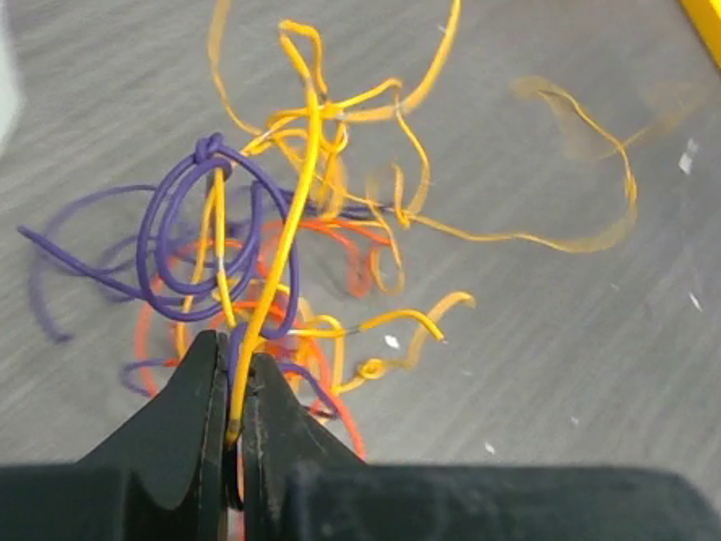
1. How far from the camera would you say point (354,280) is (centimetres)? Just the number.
30.5
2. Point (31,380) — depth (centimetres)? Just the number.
23.2
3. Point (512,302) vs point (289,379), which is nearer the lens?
point (289,379)
